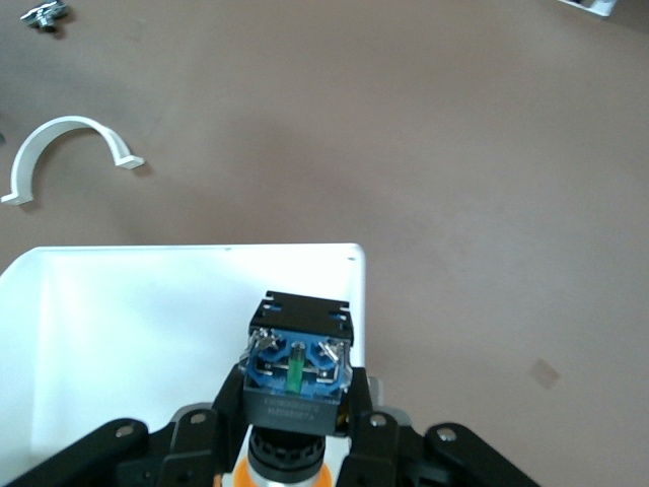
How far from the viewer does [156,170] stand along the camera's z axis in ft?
1.747

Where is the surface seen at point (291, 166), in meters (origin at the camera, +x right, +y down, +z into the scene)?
(-0.046, -0.101, 0.508)

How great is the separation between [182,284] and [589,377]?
45.4 centimetres

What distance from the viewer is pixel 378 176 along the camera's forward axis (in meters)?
0.493

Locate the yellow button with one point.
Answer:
(240,475)

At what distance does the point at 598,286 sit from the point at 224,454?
18.88 inches

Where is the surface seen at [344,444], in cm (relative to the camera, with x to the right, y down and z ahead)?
(1.3, 14.9, 29.1)

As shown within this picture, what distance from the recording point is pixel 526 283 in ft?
1.514

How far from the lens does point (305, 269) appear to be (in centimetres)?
28.5

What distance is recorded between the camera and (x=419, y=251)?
48.0 cm

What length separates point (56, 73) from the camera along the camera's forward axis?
56.4cm

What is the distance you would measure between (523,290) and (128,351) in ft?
1.381

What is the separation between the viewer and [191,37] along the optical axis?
0.541 m

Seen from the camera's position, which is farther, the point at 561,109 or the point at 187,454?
the point at 561,109

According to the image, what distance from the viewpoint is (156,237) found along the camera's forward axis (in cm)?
52.6

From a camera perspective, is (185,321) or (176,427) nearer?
(176,427)

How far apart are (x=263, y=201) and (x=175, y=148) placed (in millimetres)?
145
